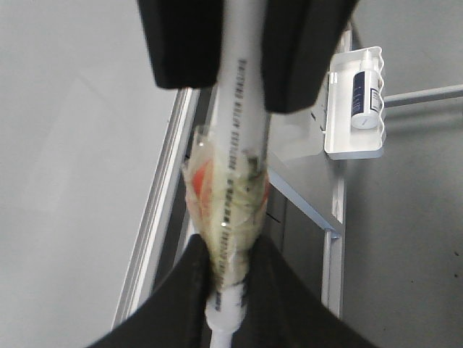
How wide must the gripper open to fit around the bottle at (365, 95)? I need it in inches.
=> 1.5 inches or so.
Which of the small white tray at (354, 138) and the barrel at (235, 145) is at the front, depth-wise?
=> It's the barrel.
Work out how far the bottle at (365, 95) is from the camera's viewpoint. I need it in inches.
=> About 21.7 inches from the camera.
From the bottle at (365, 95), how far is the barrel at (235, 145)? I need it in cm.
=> Approximately 51.5 centimeters.
